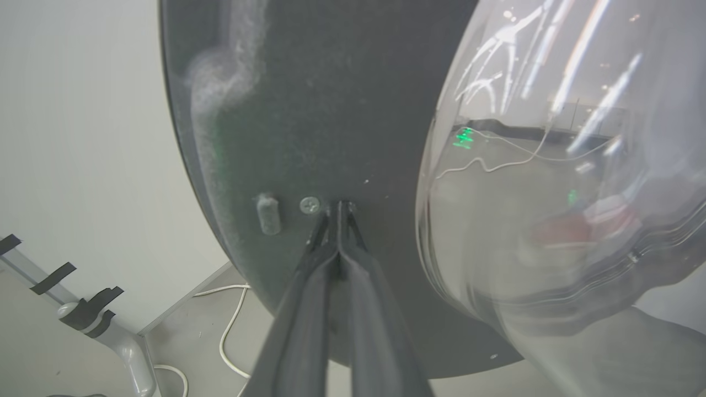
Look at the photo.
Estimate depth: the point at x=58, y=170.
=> About 0.416 meters from the camera.
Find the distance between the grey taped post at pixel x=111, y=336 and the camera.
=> Around 0.554 meters.
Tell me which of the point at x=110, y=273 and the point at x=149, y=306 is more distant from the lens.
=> The point at x=149, y=306 is further.
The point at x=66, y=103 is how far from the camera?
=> 0.387 meters or so.
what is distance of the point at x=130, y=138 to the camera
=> Depth: 0.463 meters.
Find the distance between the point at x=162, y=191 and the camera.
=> Roughly 0.541 meters.
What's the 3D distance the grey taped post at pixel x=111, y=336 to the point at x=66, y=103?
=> My estimate is 0.482 meters.
